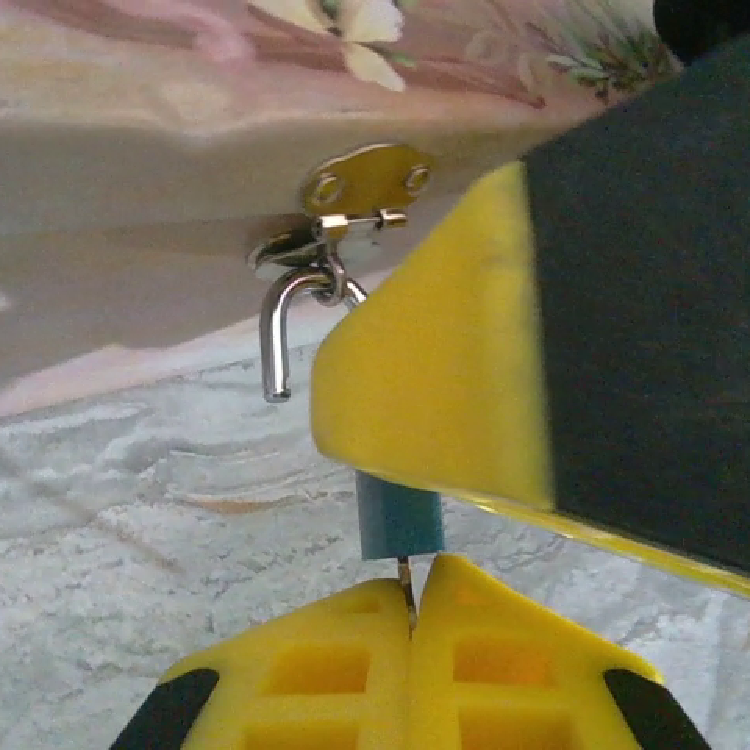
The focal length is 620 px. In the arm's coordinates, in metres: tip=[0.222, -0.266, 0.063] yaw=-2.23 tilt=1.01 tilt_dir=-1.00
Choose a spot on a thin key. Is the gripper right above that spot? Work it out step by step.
Thin key: at (402, 571)
Going straight down, the gripper lands at: (408, 606)
Offset right in the picture ≈ -0.005 m
Offset up in the picture ≈ 0.004 m
Picture right, in the arm's axes = (cos(yaw), sin(yaw)) = (cos(-2.23), sin(-2.23)) = (-0.612, -0.790)
Picture up, in the arm's axes = (-sin(yaw), cos(yaw)) = (0.790, -0.612)
Move = offset right × picture right + offset up × picture up = -0.005 × (-0.612, -0.790) + 0.004 × (0.790, -0.612) = (0.006, 0.002) m
Target = tip + move = (0.222, -0.266) + (0.006, 0.002) = (0.228, -0.264) m
Distance to move = √(0.006² + 0.002²) = 0.006 m
Lined up (within 0.02 m)? 0.006 < 0.02, so yes
